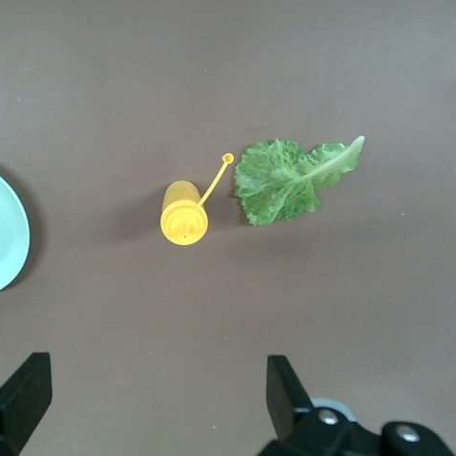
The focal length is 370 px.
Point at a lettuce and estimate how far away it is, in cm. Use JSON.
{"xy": [277, 176], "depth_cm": 48.0}
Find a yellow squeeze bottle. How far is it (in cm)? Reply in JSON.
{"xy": [182, 213], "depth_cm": 35.9}
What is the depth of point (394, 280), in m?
0.55
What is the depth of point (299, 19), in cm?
45.0
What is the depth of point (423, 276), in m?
0.55
